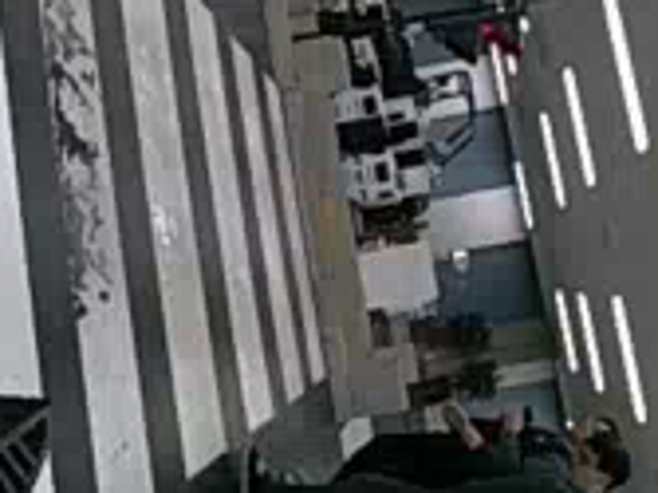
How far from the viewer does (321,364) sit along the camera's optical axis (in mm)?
6286

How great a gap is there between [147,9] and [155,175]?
76.5cm

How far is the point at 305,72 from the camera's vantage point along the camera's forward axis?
6.818 meters

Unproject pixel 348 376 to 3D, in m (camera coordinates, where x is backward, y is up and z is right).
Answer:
(-6.749, -0.990, 0.160)

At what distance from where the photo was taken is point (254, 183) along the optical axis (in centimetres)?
511.2

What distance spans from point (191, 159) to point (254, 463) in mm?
1394

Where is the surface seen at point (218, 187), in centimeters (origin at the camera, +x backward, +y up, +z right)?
(-431.0, 30.4, -54.8)

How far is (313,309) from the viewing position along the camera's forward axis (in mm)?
6463

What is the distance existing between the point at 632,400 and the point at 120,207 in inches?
277.57

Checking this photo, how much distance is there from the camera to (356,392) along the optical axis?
6691 mm

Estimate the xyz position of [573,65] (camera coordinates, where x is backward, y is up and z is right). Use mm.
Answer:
(-8284, 1806, 2430)

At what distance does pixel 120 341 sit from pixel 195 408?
0.717 meters

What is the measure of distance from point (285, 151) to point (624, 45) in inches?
106.25

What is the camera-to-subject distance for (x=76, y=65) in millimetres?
2769

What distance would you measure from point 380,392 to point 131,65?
4.039 m

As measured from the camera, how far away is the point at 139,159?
322.7 cm

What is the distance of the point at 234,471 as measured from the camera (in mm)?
3775

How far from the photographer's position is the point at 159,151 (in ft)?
11.337
